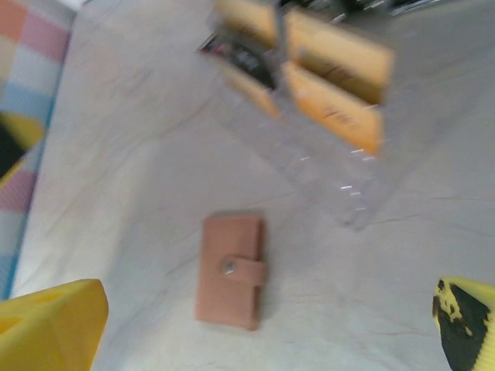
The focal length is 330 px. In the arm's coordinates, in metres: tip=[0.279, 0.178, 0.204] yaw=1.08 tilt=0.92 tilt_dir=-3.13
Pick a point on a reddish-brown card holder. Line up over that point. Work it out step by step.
Reddish-brown card holder: pixel (232, 268)
Spot straight below the gripper: (405, 283)
Gap right in the image ~ -0.155 m
Gap up in the image ~ 0.015 m
Image right, in the arm's axes = (cos(yaw), sin(yaw)) = (cos(1.08), sin(1.08)) = (0.471, 0.882)
Image up, in the arm's axes = (-sin(yaw), cos(yaw)) = (-0.882, 0.471)
Move = gap right * image right + gap up * image up = -0.155 * (0.471, 0.882) + 0.015 * (-0.882, 0.471) = (-0.086, -0.130) m
New position = tip + move = (0.279, 0.178) + (-0.086, -0.130) = (0.193, 0.048) m
Distance to move = sqrt((-0.086)**2 + (-0.130)**2) = 0.156 m
Already lined up (within 0.02 m)? 0.156 >= 0.02, so no
